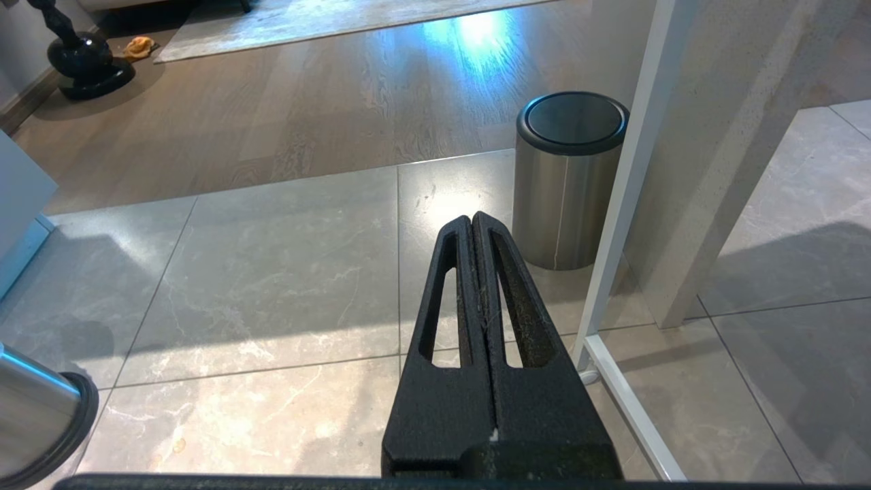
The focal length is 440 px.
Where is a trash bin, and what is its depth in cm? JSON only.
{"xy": [569, 121], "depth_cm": 78.8}
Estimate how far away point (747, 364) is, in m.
0.76
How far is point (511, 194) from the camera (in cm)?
110.6
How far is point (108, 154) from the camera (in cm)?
145.4
